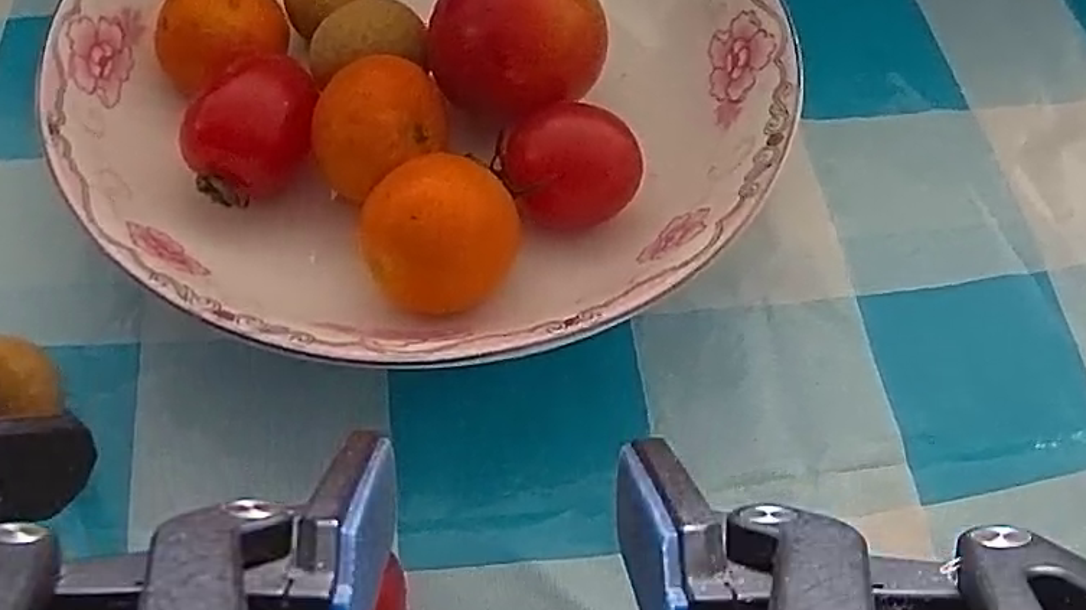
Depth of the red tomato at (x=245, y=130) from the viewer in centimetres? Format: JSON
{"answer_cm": 23.6}
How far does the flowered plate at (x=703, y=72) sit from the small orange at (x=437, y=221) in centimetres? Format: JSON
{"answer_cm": 9.3}
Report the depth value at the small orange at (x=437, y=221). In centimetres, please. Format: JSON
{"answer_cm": 21.6}
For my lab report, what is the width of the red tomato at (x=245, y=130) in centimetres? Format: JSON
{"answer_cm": 3.3}
